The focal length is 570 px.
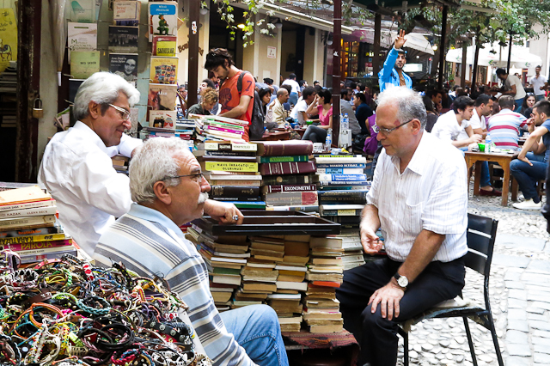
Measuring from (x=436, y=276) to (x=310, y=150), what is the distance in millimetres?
1077

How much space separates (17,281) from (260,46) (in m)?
22.2

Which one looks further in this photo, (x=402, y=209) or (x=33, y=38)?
(x=33, y=38)

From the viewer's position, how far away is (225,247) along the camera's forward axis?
290 centimetres

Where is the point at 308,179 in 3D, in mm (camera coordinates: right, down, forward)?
(219, -25, 3658)

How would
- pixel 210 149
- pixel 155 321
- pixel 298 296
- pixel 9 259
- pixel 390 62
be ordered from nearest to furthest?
pixel 155 321 → pixel 9 259 → pixel 298 296 → pixel 210 149 → pixel 390 62

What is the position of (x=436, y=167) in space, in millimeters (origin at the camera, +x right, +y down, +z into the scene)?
(913, -90, 3207)

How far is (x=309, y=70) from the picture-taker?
27141 mm

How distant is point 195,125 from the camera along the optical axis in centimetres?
478

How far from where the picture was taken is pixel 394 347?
2977mm

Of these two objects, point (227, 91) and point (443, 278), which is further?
point (227, 91)

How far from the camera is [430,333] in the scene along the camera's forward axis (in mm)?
4188

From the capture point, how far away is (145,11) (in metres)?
4.70

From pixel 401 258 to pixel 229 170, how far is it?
1175mm

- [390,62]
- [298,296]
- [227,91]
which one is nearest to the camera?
[298,296]

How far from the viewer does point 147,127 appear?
15.5 feet

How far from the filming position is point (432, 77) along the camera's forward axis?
16594 mm

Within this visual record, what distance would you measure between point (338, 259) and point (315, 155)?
3.83 feet

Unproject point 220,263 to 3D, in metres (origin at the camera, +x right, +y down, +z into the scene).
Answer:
(-0.28, 0.41, 2.91)

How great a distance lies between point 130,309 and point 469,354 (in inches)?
125

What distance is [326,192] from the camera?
145 inches

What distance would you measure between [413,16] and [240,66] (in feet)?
32.4
